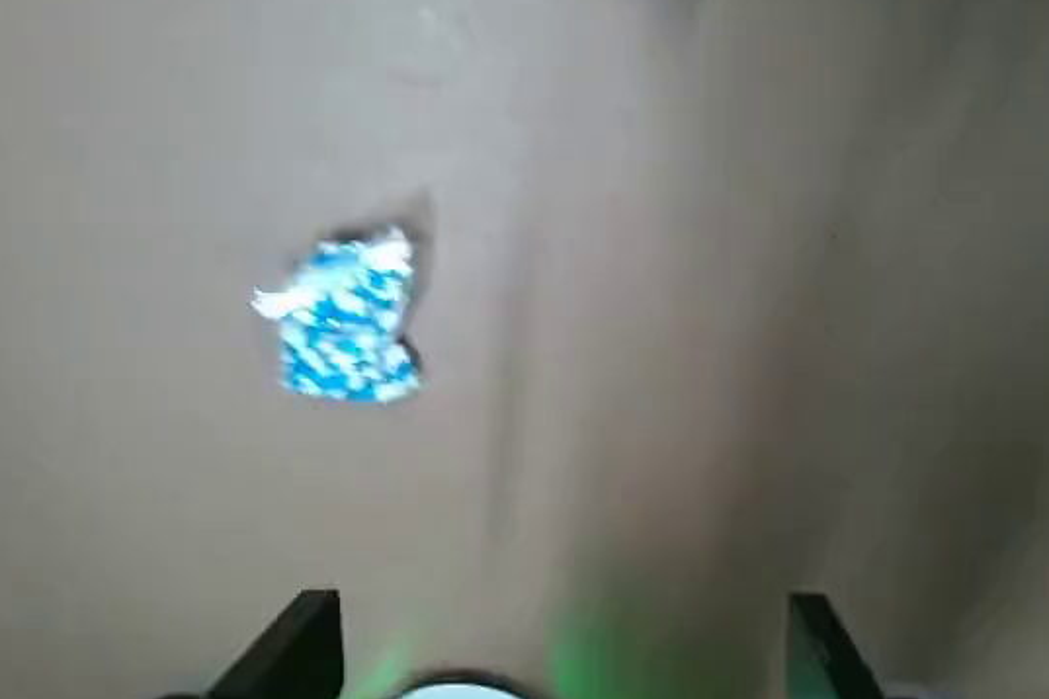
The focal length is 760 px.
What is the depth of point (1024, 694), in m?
0.625
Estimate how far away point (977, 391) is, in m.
0.471
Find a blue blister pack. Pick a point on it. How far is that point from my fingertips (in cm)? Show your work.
Where the fingertips would meet: pixel (568, 604), depth ≈ 15.6 cm
Blue blister pack: pixel (348, 321), depth ≈ 44.8 cm
Ahead = object depth - fingertip depth = 44.8 - 15.6 = 29.2 cm
Right of the fingertips ≈ -14.6 cm
Down from the fingertips ≈ -7.3 cm
Straight-line distance = √(ahead² + right² + down²) = √(29.2² + (-14.6)² + (-7.3)²) = 33.5 cm
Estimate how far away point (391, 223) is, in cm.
43.1
